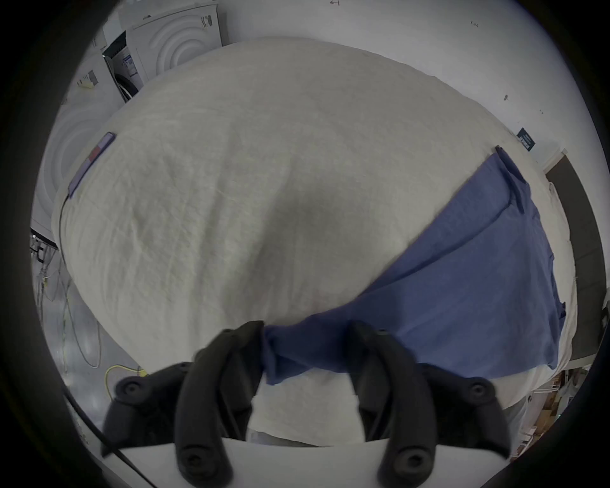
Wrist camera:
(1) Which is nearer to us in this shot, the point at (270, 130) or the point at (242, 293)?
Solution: The point at (242, 293).
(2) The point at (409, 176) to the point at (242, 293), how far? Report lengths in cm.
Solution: 18.7 cm.
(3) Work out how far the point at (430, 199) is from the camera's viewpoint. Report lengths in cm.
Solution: 15.1 cm.
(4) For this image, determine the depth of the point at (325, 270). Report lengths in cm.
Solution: 12.4 cm.
